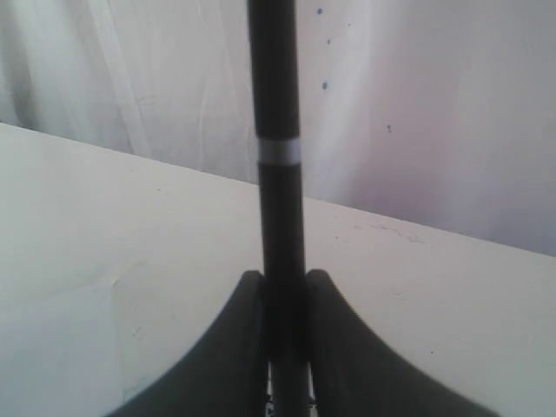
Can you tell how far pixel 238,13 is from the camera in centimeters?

67.9

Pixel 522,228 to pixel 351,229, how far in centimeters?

22.9

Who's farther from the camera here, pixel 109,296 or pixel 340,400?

pixel 109,296

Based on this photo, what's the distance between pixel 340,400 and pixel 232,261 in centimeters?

47.8

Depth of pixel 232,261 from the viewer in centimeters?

53.3

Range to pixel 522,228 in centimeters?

57.7

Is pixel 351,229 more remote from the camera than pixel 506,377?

yes

